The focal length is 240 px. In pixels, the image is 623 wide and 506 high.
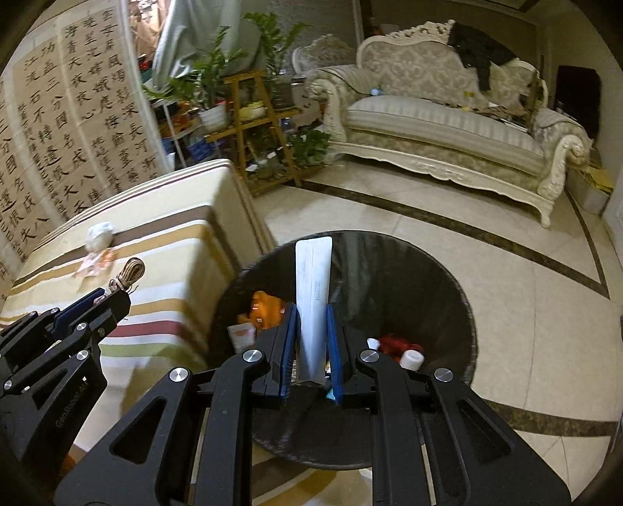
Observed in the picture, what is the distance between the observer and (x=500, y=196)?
46.61 inches

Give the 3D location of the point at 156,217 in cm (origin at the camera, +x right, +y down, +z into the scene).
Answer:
(-20.8, -4.5, 27.0)

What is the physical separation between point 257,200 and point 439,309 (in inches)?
52.22

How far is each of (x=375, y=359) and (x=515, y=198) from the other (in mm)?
1520

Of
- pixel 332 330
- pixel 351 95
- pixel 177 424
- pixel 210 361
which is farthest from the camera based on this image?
pixel 351 95

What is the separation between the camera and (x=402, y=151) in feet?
4.235

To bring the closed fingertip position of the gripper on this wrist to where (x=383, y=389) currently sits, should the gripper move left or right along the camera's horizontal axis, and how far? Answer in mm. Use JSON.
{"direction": "right", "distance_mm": 20}

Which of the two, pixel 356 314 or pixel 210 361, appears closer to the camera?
pixel 210 361

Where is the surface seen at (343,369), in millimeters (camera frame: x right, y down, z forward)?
(10, 40, 74)

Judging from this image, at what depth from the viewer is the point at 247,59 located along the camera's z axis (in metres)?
1.151

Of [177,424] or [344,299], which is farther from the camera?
[344,299]

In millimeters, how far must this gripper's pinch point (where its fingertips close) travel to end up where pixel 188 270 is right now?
130

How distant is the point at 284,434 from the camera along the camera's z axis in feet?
0.511

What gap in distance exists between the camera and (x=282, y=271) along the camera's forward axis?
306 mm

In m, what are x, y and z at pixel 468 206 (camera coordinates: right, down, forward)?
(0.895, -0.254, 1.153)

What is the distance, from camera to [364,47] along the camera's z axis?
4.842 feet

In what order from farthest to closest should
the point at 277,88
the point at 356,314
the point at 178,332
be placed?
the point at 277,88, the point at 356,314, the point at 178,332

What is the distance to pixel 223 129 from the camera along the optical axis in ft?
3.526

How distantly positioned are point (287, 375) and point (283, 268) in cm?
23.4

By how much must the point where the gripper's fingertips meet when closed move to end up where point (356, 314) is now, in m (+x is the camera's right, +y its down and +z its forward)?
(0.053, 0.041, 0.155)

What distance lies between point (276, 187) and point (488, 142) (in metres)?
1.300

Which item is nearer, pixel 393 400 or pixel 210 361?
pixel 393 400

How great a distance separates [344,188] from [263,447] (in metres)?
1.375

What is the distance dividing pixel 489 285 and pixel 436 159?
787 mm

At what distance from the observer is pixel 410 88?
4.634 feet

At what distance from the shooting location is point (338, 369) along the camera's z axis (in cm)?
7.5

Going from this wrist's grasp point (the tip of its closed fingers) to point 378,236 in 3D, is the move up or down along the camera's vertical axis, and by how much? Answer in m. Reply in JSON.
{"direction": "up", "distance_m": 0.055}
